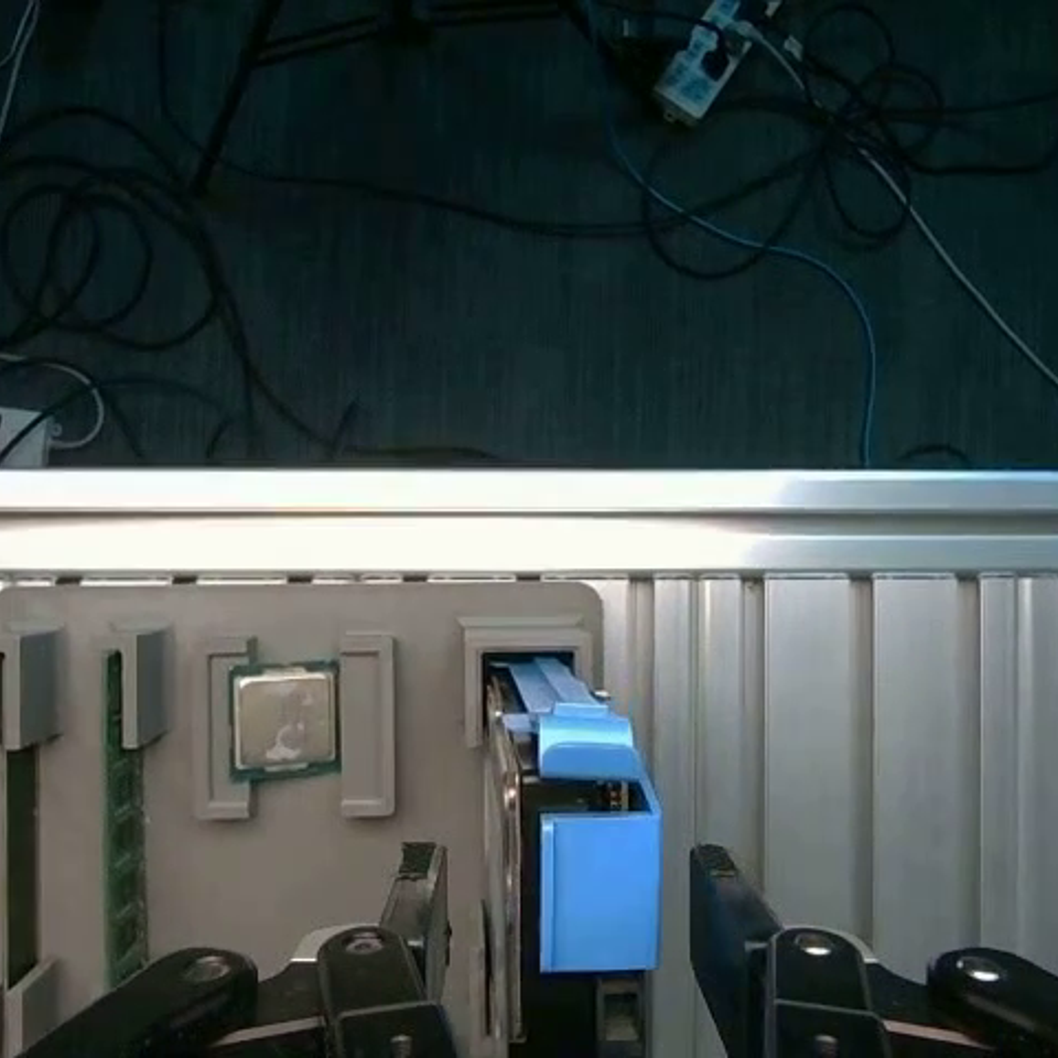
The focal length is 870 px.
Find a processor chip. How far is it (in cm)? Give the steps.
Pixel: (285, 704)
Endpoints: (284, 666), (284, 772)
Size in the image = 772 − 666 = 106 px
True size ≈ 3.5 cm
Depth = focal length × true size ÷ size in the image = 870 × 3.5 ÷ 106 = 28.7 cm
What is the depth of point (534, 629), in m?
0.28
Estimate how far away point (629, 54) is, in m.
1.14
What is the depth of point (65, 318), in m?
1.13
